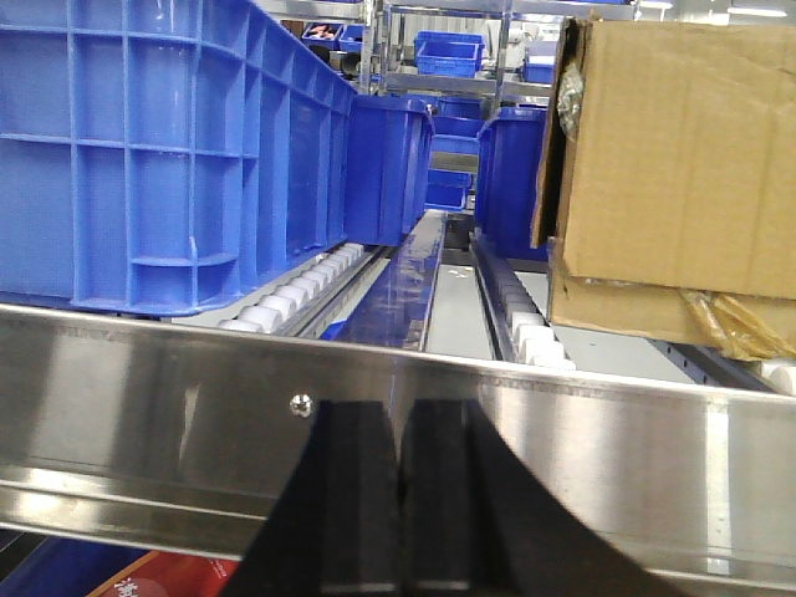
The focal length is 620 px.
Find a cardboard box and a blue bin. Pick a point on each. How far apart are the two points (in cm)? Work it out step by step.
Cardboard box: pixel (667, 195), depth: about 38.5 cm
Blue bin: pixel (513, 137), depth: about 69.4 cm
Gap in the image plane: about 11.4 cm
Depth gap = 69.4 - 38.5 = 30.9 cm
Total distance = sqrt(gap in the image plane^2 + depth gap^2) = sqrt(11.4^2 + 30.9^2) = 32.9 cm
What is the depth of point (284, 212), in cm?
43.2
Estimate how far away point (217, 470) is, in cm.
24.2
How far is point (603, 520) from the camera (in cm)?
24.6
